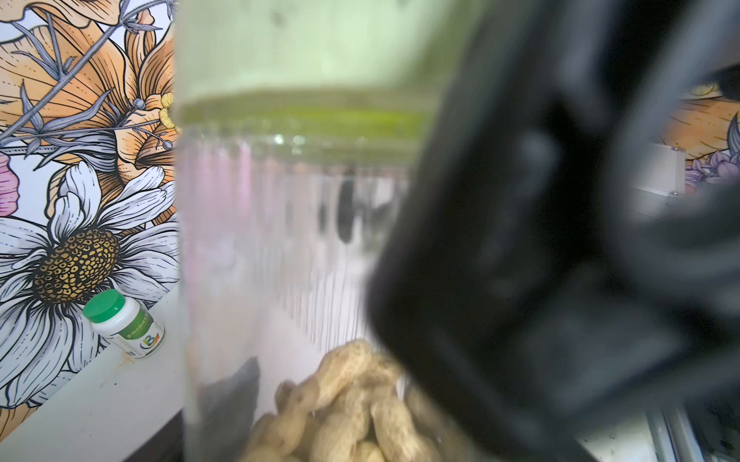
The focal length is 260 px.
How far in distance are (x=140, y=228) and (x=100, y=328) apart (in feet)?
0.505

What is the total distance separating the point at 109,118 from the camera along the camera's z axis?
0.364 meters

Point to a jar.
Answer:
(280, 239)

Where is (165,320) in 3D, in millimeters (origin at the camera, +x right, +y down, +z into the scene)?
(-331, 154, 438)

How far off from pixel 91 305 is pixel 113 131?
0.227 m

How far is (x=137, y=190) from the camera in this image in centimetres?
41.3

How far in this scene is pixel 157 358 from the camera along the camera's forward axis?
0.392 meters

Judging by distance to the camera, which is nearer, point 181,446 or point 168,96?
point 181,446

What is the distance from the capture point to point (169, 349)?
1.313 ft

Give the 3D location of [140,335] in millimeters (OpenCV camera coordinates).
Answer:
(-318, 150, 372)

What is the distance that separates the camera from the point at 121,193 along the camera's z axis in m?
0.397

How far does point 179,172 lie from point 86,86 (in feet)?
0.474

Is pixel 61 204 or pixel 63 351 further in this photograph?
pixel 63 351

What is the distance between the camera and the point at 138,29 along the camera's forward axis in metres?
0.372

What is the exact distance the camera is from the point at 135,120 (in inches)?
15.45

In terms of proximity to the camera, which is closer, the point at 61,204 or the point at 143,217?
the point at 61,204

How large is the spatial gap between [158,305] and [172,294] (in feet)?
0.081

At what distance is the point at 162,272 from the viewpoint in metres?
0.476
